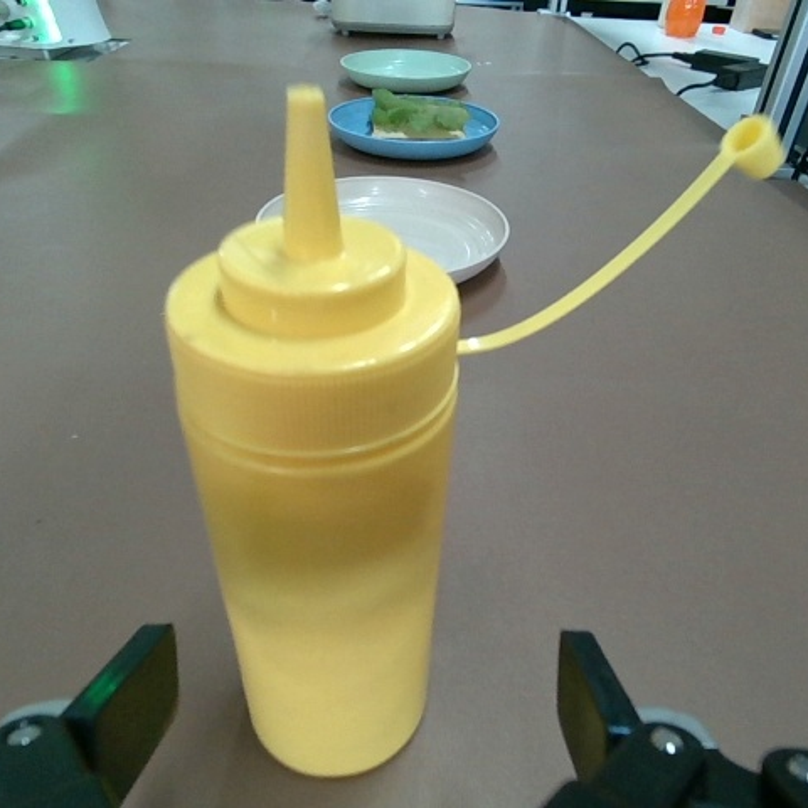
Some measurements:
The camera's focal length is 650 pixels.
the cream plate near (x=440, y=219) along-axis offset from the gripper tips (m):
0.41
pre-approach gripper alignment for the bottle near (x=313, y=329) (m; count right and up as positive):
-0.01, +0.08
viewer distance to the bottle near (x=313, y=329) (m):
0.12
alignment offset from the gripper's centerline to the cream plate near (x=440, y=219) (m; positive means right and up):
+0.03, +0.17
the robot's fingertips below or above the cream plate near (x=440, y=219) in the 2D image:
below
